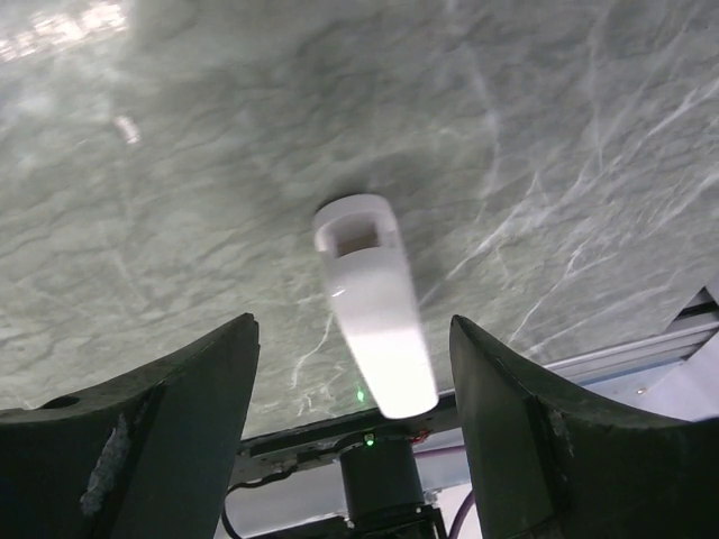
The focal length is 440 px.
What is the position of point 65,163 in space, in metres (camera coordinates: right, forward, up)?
(-0.086, 0.124, 0.029)

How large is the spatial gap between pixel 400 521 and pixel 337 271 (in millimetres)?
255

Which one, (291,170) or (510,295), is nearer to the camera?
(291,170)

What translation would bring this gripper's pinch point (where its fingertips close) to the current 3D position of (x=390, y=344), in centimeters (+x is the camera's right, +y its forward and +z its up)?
(1.4, 1.1, -1.0)

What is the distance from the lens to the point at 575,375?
394 millimetres

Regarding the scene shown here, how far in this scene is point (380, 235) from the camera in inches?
5.84

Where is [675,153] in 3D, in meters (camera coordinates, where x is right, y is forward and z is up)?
(0.124, 0.176, 0.046)

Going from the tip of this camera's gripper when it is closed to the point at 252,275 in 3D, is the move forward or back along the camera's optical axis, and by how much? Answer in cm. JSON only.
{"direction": "forward", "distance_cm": 3.4}

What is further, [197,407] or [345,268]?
[345,268]

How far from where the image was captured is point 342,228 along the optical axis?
0.506 ft

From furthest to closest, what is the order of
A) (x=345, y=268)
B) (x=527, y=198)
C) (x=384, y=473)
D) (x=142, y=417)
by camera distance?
(x=384, y=473) → (x=527, y=198) → (x=345, y=268) → (x=142, y=417)

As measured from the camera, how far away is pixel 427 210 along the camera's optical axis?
0.17m

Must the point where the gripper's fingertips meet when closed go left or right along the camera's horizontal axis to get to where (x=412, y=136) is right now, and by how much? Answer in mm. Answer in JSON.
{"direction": "right", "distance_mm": 20}

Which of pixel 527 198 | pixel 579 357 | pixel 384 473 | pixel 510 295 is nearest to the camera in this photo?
pixel 527 198

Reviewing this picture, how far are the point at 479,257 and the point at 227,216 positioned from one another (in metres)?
0.12

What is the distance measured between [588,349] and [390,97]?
301 millimetres

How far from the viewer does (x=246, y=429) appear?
0.34m

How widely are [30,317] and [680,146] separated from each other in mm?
268

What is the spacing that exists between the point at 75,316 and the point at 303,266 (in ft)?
0.32

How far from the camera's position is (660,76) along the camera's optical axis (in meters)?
0.14

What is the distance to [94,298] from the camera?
0.572 ft

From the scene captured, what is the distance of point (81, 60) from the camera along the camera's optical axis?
0.10m

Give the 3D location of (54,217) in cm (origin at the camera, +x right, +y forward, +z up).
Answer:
(-9.9, 13.9, 1.6)

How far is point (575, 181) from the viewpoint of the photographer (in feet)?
0.58

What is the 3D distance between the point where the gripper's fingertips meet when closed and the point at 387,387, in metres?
0.05

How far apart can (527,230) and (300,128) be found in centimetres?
11.6

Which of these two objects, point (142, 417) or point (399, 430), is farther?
point (399, 430)
